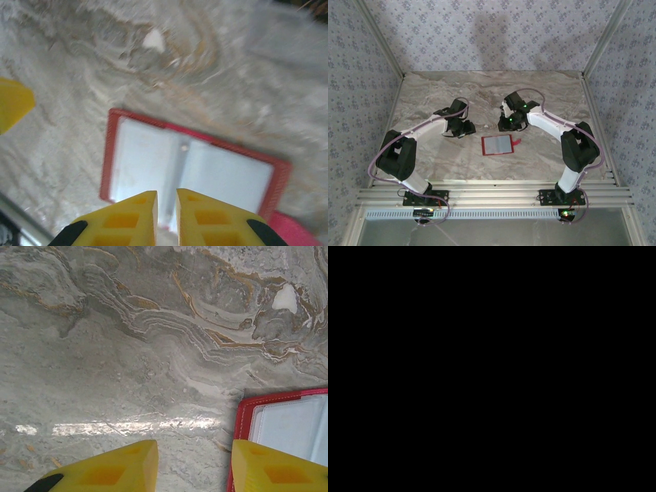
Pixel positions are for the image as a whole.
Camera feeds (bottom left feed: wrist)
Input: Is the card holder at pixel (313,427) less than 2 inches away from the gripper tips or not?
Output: No
